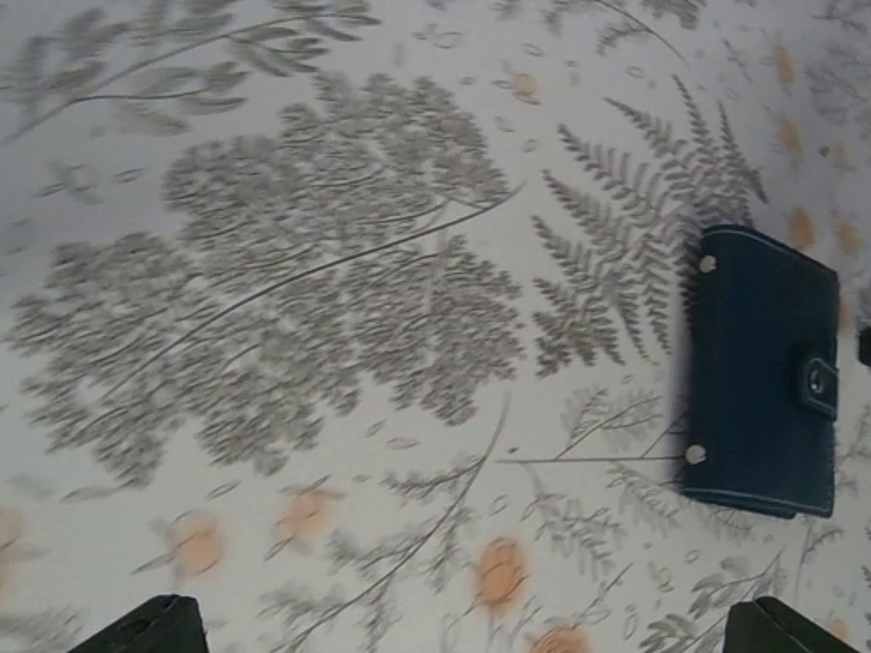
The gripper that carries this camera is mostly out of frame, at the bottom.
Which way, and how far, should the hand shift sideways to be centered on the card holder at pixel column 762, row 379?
4.4 in to the right to line up with the card holder at pixel column 762, row 379.
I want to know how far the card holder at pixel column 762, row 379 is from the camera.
10.9 in.
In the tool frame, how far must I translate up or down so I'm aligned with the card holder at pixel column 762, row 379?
The up/down move of the end effector in its own frame that lines it up with the card holder at pixel column 762, row 379 is 2.0 in down.
